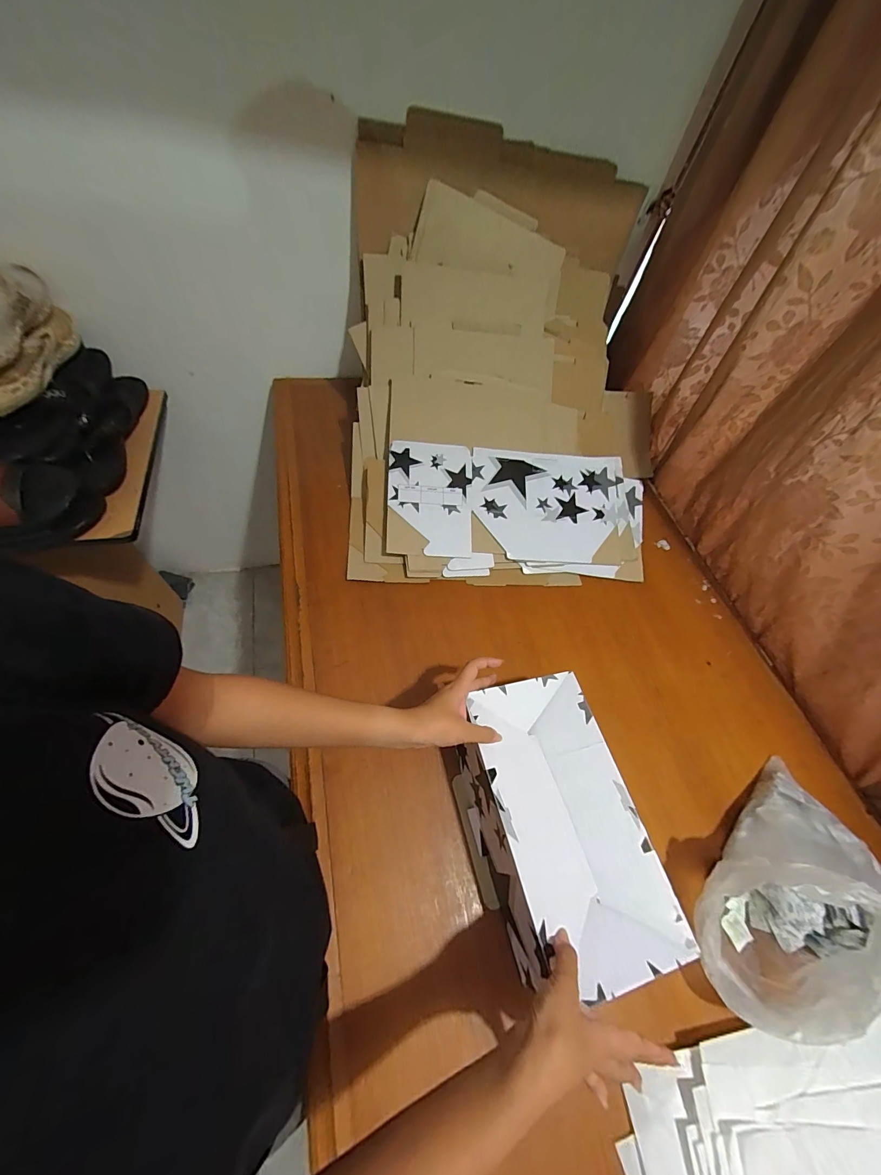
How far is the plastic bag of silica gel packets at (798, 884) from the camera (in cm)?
43.7
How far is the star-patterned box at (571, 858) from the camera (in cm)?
44.1
